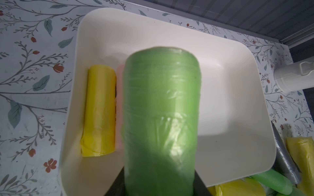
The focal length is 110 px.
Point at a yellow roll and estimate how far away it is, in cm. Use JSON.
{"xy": [99, 110], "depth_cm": 16.2}
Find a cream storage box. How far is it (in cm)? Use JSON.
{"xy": [238, 51], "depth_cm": 26.8}
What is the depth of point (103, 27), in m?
0.186
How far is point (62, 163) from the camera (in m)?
0.117
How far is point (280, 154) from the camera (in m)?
0.281
